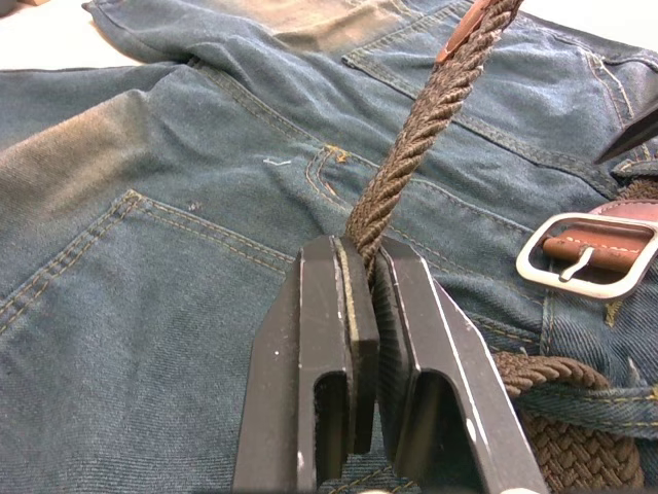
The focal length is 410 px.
Prompt: Which of these two is further from the camera: the point at [51, 236], the point at [655, 344]?
Response: The point at [51, 236].

Prompt: How far back from the lens is the point at [637, 266]?
Response: 14.2 centimeters.

Prompt: Less than 20 centimeters from the camera: is that where the point at [156, 100] is?
Response: No.

Prompt: From the camera's point of view, is the point at [31, 38] or the point at [283, 234] farther away?
Response: The point at [31, 38].

Prompt: how far away is the point at [344, 136] from the camera in this shot
Response: 24.5 centimeters.

